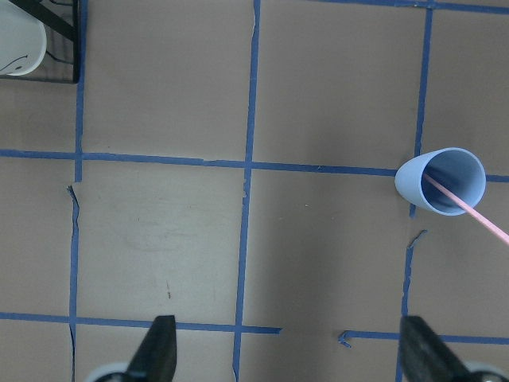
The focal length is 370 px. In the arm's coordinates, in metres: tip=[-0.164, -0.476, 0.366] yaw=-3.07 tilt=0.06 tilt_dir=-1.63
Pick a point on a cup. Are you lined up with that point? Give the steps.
Cup: pixel (455, 167)
Spot straight below the gripper: (263, 220)
Error right in the image ≈ 0.243 m
Error up in the image ≈ 0.072 m
Image right, in the arm's axes = (cos(yaw), sin(yaw)) = (cos(-3.07), sin(-3.07)) = (-0.997, -0.072)
Image up, in the arm's axes = (-sin(yaw), cos(yaw)) = (0.072, -0.997)
Move = error right × image right + error up × image up = 0.243 × (-0.997, -0.072) + 0.072 × (0.072, -0.997) = (-0.237, -0.089) m
Goal = tip + move = (-0.164, -0.476) + (-0.237, -0.089) = (-0.401, -0.565) m
Distance to move = √((-0.237)² + (-0.089)²) = 0.253 m
Lined up (within 0.02 m)? 0.253 ≥ 0.02, so no
